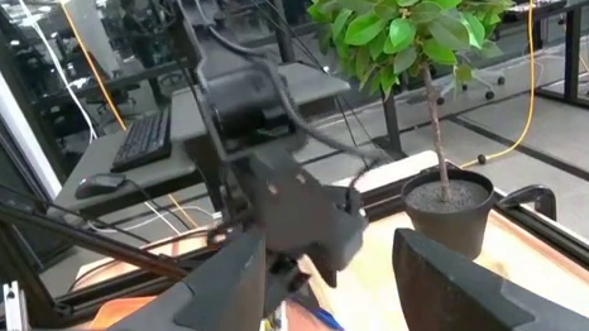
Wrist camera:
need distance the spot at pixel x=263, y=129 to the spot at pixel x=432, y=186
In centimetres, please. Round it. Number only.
33
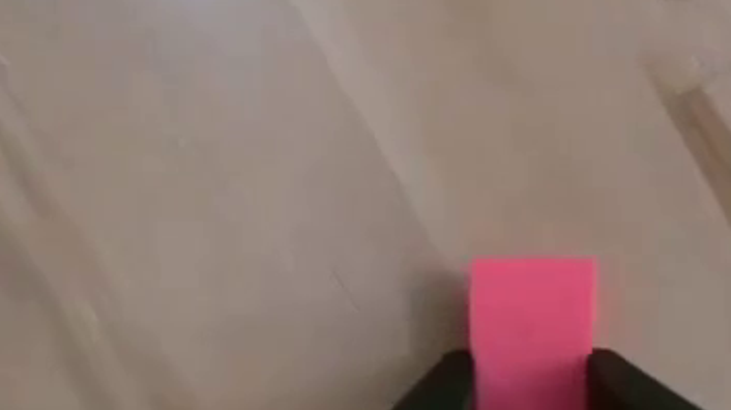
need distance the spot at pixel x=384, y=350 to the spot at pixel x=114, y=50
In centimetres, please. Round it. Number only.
6
